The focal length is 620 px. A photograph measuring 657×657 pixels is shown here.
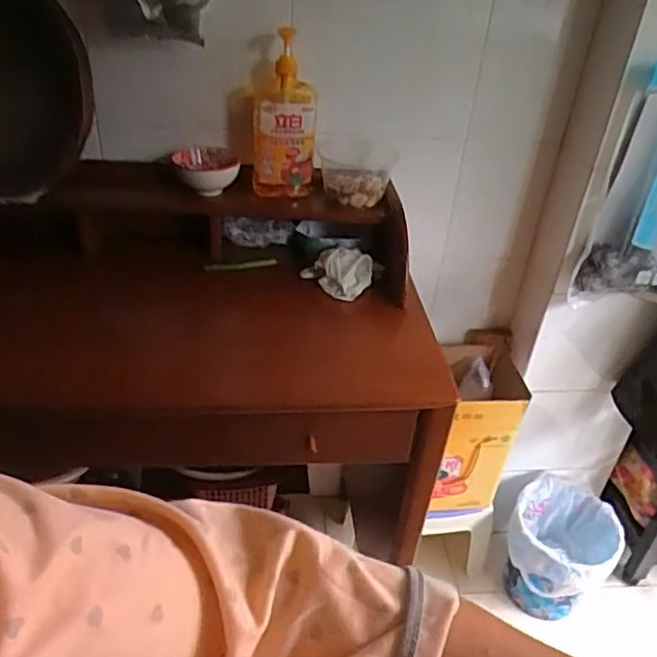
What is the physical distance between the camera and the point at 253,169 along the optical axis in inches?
42.04

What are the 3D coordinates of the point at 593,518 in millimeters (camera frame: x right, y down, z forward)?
(595, 426, 1388)

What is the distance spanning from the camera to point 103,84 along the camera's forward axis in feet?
3.337

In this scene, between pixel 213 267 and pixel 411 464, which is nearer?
pixel 411 464

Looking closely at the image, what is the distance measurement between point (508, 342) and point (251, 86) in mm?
782

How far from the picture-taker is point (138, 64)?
0.993m

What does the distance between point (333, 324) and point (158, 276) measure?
311mm

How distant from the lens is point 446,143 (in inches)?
45.02

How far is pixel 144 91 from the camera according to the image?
103.2 cm

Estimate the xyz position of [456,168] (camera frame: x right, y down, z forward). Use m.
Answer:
(0.249, -0.312, 1.204)

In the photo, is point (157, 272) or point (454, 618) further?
point (157, 272)

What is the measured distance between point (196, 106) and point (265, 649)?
0.955 meters

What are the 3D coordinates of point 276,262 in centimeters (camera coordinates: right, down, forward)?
(-9.2, -11.6, 108.4)

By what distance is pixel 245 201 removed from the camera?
1.061 m

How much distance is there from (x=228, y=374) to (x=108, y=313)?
0.745ft

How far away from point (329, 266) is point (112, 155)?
0.439 m

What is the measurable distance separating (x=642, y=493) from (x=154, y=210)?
122.1 cm

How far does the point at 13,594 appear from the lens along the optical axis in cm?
20.0

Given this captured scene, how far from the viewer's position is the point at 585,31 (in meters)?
1.069

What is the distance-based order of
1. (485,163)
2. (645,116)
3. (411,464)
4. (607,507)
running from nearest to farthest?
(411,464), (645,116), (485,163), (607,507)

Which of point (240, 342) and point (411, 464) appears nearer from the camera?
point (411, 464)

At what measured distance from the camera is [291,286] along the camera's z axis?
107.5 centimetres

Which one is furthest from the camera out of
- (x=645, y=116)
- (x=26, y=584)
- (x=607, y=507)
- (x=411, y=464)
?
(x=607, y=507)
